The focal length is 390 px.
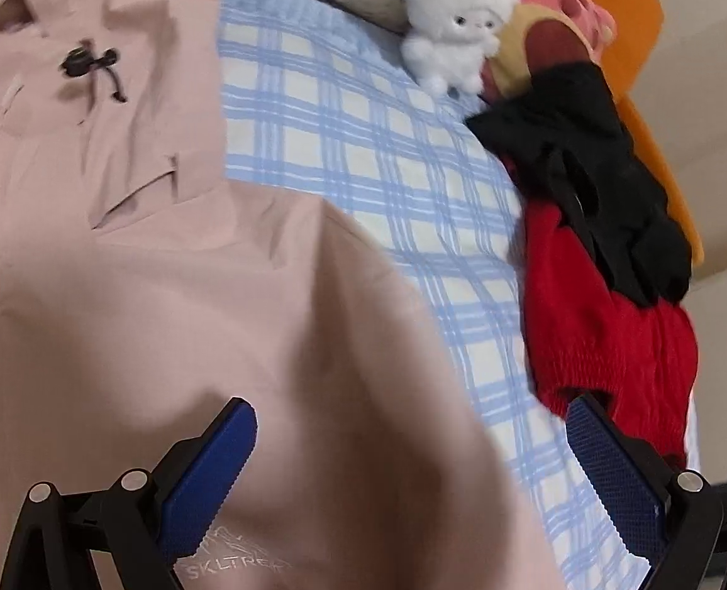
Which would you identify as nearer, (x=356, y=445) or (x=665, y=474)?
(x=665, y=474)

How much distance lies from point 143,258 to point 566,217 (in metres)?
0.395

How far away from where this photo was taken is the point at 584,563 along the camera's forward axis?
23.0 cm

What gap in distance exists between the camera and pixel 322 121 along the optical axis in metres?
0.264

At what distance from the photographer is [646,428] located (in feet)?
1.057

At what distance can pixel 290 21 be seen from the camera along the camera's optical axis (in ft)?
0.942

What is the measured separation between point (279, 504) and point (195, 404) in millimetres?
50

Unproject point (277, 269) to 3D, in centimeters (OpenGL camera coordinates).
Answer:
(-3.7, 1.1, -16.3)

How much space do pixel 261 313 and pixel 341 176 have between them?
0.462 ft

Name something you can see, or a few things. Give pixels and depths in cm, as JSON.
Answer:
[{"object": "red garment", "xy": [599, 324], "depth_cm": 28.2}, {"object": "black garment", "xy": [593, 173], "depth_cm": 42.0}, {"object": "large pale pink hooded jacket", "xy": [107, 299], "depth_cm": 11.1}, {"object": "white plush toy", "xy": [455, 22], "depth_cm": 31.6}, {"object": "blue checked sheet", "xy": [378, 161], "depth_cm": 28.7}]

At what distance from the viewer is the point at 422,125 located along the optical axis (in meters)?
0.343

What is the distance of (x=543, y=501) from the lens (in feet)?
0.753

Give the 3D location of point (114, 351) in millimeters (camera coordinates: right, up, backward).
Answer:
(-84, -19, -108)

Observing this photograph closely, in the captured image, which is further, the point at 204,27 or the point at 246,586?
the point at 204,27

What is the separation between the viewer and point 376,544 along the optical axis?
138mm

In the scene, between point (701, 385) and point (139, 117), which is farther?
point (701, 385)

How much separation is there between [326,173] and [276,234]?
0.100m

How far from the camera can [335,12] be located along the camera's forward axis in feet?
1.100
